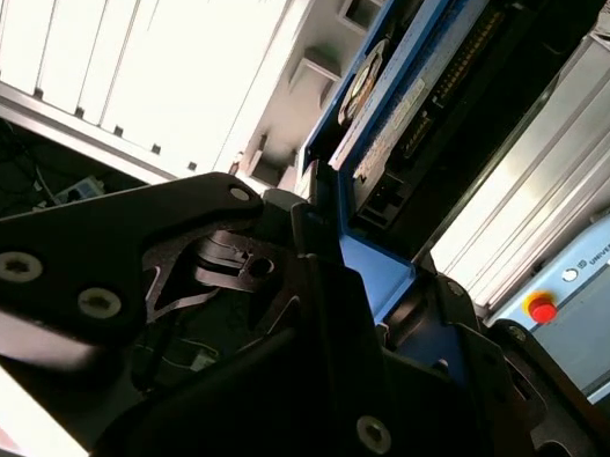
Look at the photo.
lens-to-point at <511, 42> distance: 10.9 cm
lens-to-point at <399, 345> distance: 12.3 cm
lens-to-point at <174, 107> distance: 46.4 cm
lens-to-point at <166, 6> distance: 41.9 cm
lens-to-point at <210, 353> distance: 172.2 cm
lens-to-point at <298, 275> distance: 9.7 cm
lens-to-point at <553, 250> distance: 53.2 cm
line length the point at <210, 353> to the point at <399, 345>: 170.1 cm
